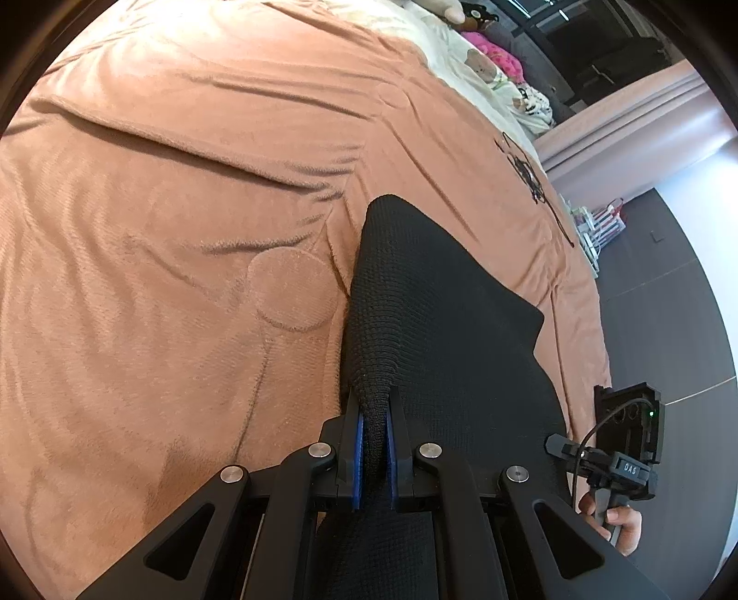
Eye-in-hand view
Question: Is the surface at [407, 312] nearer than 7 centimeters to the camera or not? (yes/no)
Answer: no

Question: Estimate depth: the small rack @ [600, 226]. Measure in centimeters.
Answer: 117.1 centimeters

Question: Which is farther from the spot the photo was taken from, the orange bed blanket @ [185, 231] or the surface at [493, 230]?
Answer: the surface at [493, 230]

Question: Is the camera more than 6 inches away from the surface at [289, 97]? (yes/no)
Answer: yes

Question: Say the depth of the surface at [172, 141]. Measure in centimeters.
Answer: 11.5 centimeters

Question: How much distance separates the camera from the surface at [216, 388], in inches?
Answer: 4.2 inches

